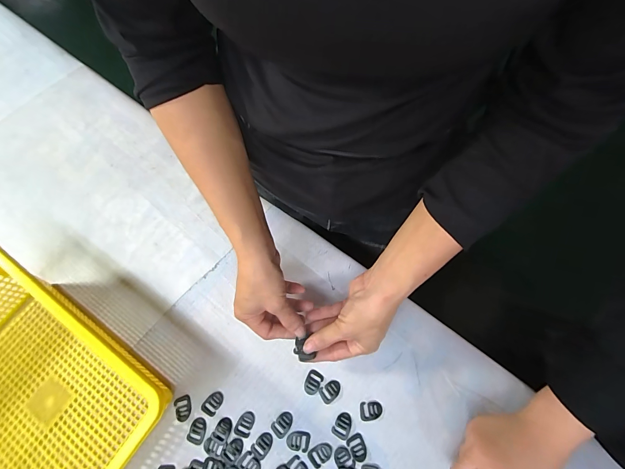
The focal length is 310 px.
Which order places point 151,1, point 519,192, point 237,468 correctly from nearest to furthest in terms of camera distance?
point 151,1
point 519,192
point 237,468

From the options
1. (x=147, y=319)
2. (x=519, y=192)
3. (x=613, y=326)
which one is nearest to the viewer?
(x=519, y=192)

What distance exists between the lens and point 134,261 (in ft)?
1.472

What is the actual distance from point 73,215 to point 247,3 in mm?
462

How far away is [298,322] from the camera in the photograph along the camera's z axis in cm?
34.9

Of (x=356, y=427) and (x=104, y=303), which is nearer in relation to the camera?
(x=356, y=427)

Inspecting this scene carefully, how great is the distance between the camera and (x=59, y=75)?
57.6cm

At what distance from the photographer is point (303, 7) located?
6.20 inches

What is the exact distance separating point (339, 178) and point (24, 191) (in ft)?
1.689

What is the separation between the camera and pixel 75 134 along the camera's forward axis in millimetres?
526

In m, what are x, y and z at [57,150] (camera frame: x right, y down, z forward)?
(-0.422, -0.139, 0.515)

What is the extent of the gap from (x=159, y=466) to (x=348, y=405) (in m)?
0.229

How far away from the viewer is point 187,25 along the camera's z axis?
9.84 inches

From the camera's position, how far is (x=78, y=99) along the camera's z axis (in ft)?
1.823

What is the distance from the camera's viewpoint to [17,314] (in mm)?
421

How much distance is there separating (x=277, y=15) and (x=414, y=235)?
213mm

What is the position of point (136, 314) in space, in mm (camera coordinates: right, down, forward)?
(-237, 109, 420)

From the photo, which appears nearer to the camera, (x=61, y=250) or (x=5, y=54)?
(x=61, y=250)

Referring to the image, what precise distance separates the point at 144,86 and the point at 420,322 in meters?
0.401

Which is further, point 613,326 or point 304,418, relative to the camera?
point 304,418

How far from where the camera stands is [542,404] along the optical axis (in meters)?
0.307

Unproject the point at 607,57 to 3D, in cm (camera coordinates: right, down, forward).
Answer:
(17.3, -10.4, 18.4)

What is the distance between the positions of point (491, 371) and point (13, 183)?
2.463ft
